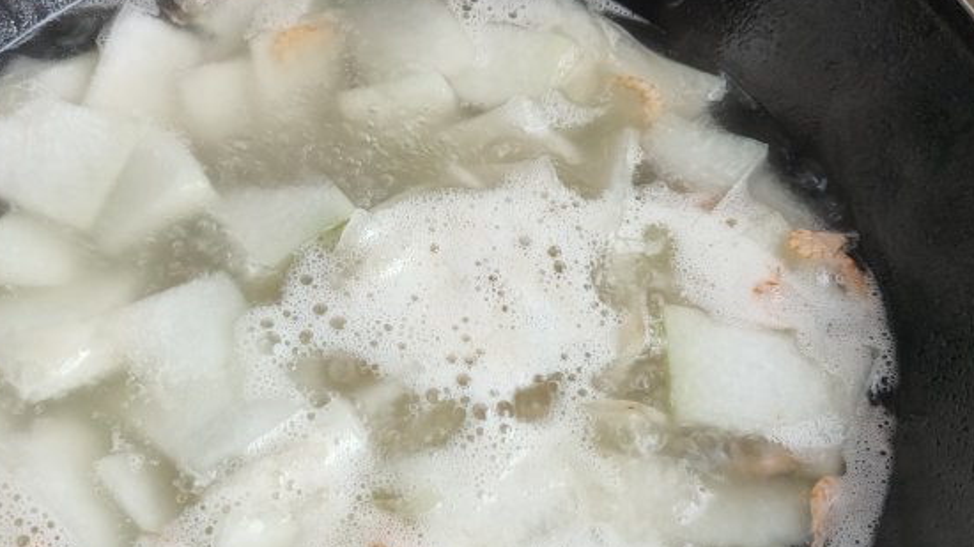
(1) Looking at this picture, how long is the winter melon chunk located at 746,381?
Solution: 0.044 m
